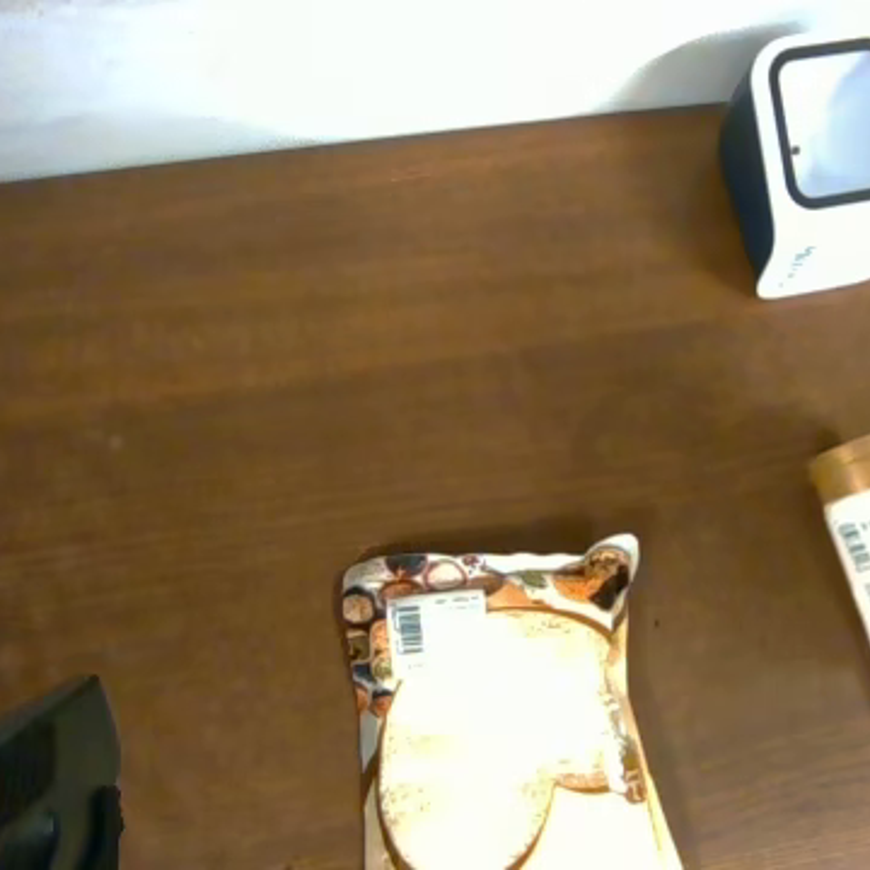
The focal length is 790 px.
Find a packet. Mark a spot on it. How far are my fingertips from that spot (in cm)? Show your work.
Where the fingertips would meet: pixel (503, 715), depth ≈ 9.5 cm
Packet: pixel (499, 745), depth ≈ 37.6 cm
Ahead = object depth − fingertip depth = 37.6 − 9.5 = 28.1 cm
Right of the fingertips ≈ -0.5 cm
Down from the fingertips ≈ 11.4 cm
Total distance = √(ahead² + right² + down²) = √(28.1² + (-0.5)² + 11.4²) = 30.3 cm
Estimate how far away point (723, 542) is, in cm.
43.4
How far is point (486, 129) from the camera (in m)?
0.495
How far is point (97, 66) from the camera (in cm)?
39.9
